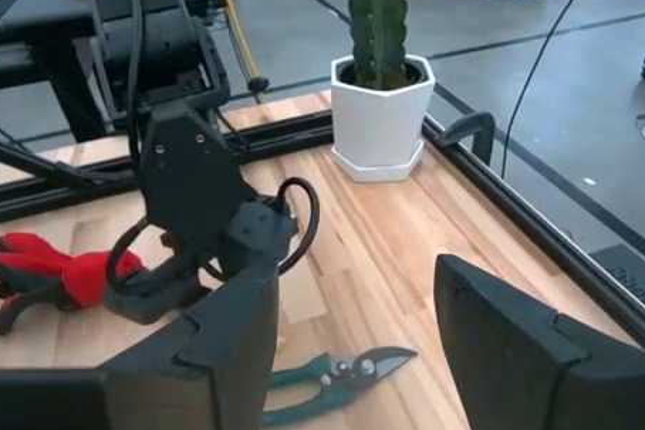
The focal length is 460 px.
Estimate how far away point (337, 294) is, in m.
0.489
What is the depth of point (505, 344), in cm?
7.4
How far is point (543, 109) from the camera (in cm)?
248.9
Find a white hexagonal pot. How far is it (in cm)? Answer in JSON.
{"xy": [378, 117], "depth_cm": 56.9}
